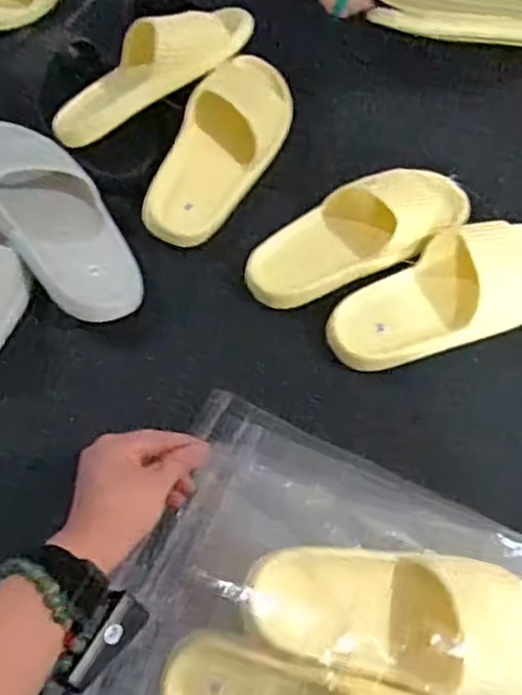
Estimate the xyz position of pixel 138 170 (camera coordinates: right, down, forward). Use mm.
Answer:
(-132, -192, 770)

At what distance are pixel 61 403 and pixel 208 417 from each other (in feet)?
0.547

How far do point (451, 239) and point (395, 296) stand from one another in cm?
8.3

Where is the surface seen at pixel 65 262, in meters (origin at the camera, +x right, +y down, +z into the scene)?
(-0.200, -0.087, 0.730)

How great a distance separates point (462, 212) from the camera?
0.737 meters

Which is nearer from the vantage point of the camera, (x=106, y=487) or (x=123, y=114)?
(x=106, y=487)

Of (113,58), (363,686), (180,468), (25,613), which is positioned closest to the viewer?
(25,613)

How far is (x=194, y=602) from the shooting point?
0.589 meters

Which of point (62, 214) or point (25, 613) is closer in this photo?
point (25, 613)

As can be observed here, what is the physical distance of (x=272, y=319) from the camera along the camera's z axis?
724 mm

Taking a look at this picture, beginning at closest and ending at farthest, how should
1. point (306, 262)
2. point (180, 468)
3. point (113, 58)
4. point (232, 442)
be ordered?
point (180, 468), point (232, 442), point (306, 262), point (113, 58)

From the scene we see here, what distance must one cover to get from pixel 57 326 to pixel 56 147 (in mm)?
202

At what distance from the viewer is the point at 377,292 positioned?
69.7cm

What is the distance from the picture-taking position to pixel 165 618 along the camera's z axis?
585 millimetres

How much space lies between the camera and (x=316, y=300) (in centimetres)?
71.5

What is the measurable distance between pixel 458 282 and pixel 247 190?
255 millimetres

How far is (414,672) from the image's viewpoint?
46.6 cm

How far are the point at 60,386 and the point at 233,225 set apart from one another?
259mm

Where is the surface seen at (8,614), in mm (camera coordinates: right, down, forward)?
(-147, 155, 407)

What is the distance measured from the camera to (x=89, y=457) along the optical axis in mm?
521

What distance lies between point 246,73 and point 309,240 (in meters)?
0.220

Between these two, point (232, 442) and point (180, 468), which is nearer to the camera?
point (180, 468)

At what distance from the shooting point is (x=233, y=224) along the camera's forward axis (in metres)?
0.794
